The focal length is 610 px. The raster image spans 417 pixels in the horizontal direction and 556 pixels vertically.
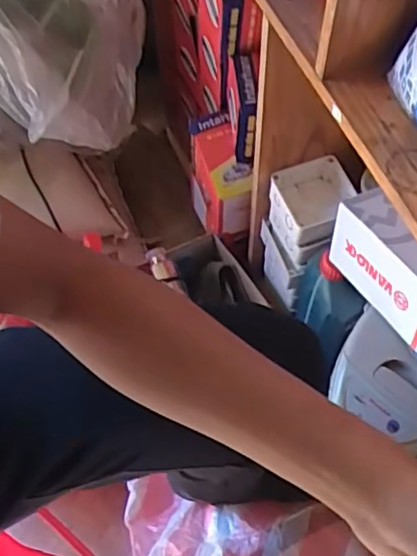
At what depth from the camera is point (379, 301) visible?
2.452 feet

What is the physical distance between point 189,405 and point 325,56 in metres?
0.415

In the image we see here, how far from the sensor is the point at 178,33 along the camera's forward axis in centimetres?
119.1

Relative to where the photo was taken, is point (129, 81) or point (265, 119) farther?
point (129, 81)

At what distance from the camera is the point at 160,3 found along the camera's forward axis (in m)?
1.203

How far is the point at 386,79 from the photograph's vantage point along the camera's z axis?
638 millimetres

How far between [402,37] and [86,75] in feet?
2.131

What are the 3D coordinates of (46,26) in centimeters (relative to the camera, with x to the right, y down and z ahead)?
(-26.9, -41.6, 105.5)

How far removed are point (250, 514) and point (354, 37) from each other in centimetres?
59.2

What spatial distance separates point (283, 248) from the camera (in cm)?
99.0

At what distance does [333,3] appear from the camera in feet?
1.843

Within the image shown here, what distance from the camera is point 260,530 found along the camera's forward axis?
780 mm

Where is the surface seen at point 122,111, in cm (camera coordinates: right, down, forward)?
(-15.5, -30.0, 113.4)

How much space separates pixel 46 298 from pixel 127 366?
0.217 ft

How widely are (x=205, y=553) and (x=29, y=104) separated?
76.2 cm

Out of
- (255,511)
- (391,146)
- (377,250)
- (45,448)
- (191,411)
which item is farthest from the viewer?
(255,511)

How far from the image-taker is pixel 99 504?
3.475ft

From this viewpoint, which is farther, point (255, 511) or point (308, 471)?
point (255, 511)

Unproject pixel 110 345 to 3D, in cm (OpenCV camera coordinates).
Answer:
(-6.1, 4.3, 38.0)

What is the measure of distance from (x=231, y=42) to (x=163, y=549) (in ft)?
2.469

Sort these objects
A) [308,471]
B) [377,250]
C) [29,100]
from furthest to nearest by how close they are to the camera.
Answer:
1. [29,100]
2. [377,250]
3. [308,471]

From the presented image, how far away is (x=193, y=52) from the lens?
3.806ft
